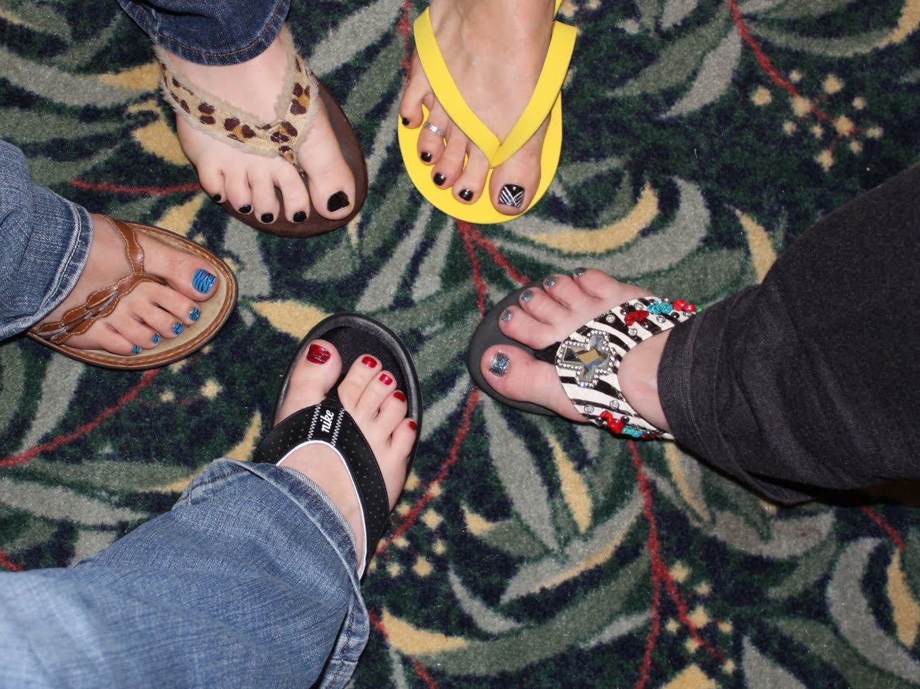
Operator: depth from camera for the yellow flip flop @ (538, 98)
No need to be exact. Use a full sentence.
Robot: The camera sees the yellow flip flop @ (538, 98) at a depth of 24 in.
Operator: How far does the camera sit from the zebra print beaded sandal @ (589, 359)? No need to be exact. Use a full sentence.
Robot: Looking through the camera, the zebra print beaded sandal @ (589, 359) is about 24 in away.
